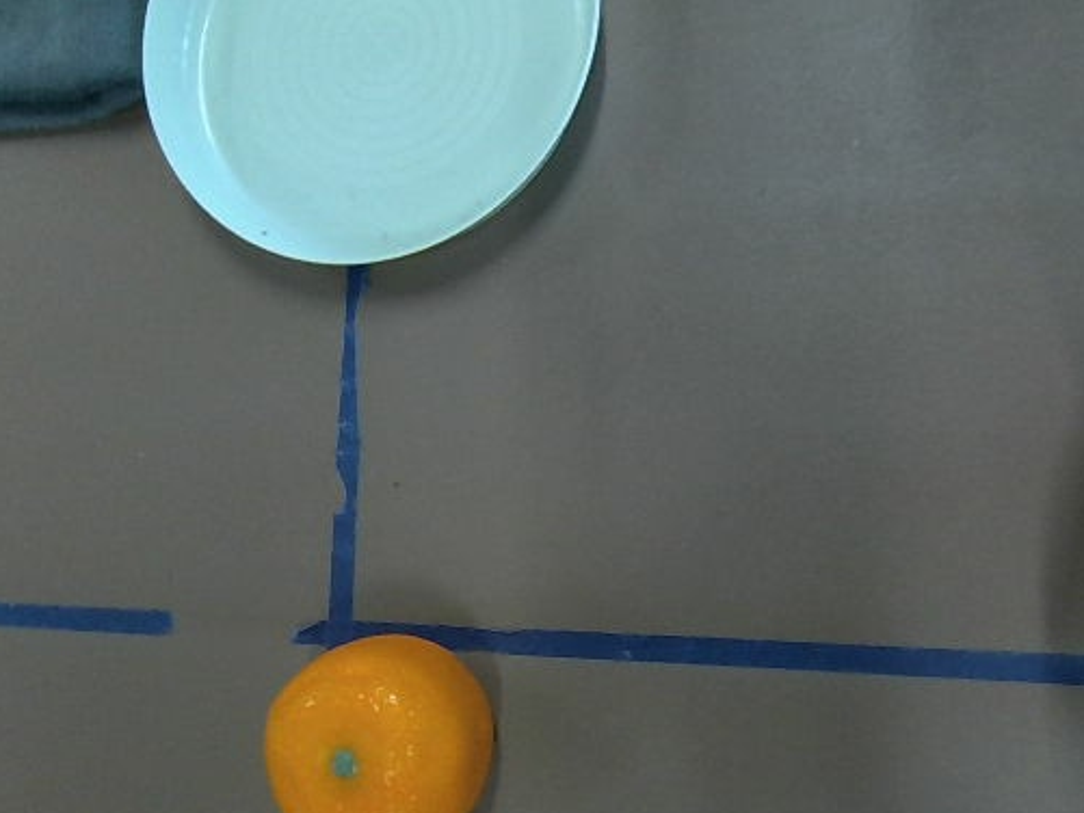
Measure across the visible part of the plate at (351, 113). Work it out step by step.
Actual size ≈ 16.9 cm
Opposite edges: (150, 113), (572, 113)
Apparent size = 572 - 150 = 422 px
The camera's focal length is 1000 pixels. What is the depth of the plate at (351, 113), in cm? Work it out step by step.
Depth = focal length * actual size / apparent size = 1000 * 16.9 / 422 = 40.0 cm
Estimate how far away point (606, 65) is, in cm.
37.7
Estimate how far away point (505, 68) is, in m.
0.38
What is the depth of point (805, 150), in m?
0.36
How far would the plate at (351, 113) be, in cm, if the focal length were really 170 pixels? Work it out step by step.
Depth = focal length * actual size / apparent size = 170 * 16.9 / 422 = 6.8 cm
